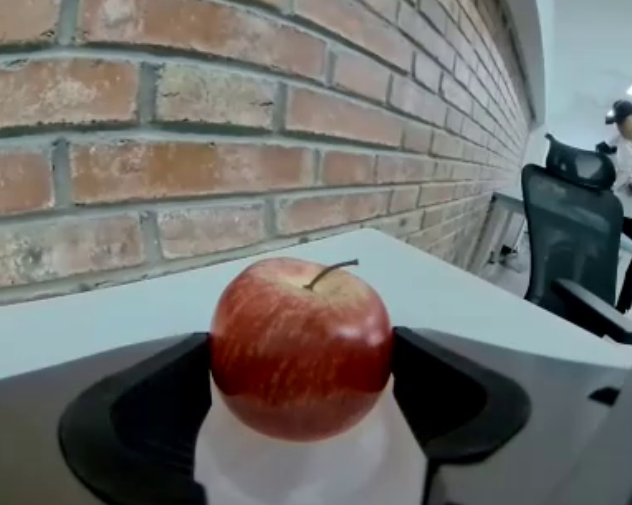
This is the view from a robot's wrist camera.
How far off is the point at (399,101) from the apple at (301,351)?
Close to 38.8 centimeters.
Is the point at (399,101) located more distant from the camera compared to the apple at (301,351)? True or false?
True
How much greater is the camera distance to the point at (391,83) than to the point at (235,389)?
22.5 centimeters more distance.
